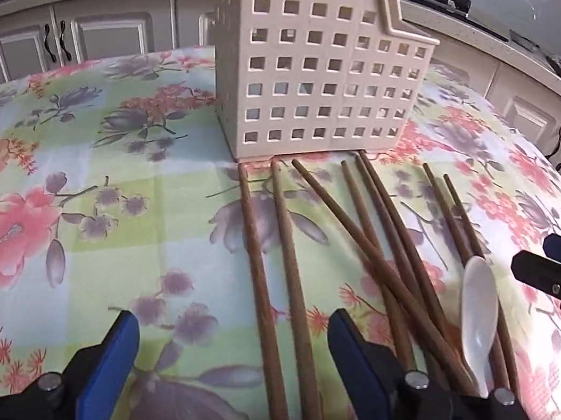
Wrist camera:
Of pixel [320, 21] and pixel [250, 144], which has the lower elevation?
pixel [250, 144]
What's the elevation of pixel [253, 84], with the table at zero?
0.06 m
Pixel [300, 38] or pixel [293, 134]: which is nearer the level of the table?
pixel [293, 134]
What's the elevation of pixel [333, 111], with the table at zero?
0.04 m
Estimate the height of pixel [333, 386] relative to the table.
0.00 m
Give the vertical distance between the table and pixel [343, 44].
0.09 m
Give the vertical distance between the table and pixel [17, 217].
0.00 m
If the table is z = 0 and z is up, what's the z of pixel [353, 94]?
0.06 m
